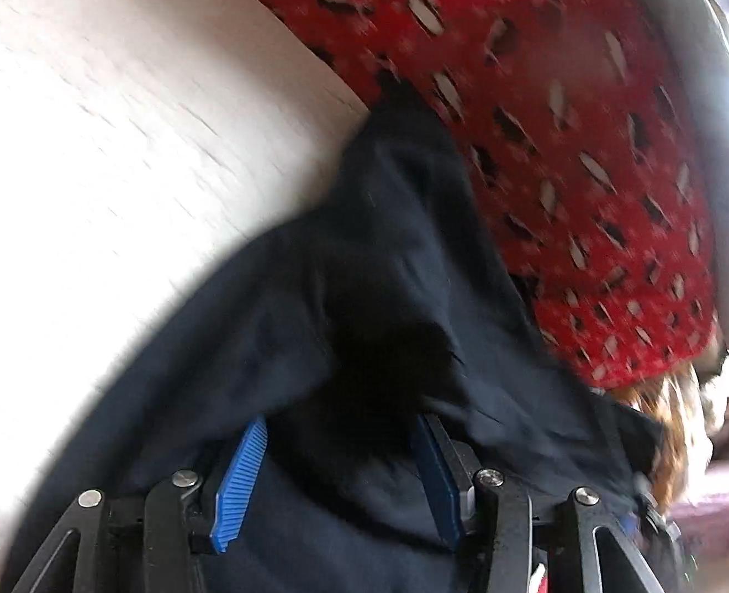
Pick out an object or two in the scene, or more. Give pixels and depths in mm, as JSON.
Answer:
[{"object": "dark navy garment", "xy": [383, 305], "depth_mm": 153}]

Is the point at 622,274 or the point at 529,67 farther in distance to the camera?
the point at 622,274

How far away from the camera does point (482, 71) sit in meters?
0.231

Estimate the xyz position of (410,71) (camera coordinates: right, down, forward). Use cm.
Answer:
(4.3, -19.8, 25.2)

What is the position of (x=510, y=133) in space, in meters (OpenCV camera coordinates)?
(0.135, -0.152, 0.270)

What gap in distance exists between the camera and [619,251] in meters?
0.318

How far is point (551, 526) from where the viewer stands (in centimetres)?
6.1

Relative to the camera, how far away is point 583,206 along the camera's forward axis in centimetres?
30.0

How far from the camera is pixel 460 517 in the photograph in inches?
2.61

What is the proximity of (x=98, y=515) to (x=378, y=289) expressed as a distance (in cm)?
13.6

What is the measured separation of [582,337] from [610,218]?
0.718ft

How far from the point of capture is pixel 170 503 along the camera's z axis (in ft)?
0.196

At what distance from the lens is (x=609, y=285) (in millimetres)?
359

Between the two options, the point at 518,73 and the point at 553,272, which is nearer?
the point at 518,73

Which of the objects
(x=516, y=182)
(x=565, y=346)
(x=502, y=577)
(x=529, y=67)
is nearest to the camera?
(x=502, y=577)

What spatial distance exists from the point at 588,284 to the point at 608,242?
0.240 feet

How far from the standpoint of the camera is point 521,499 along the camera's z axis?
67 millimetres
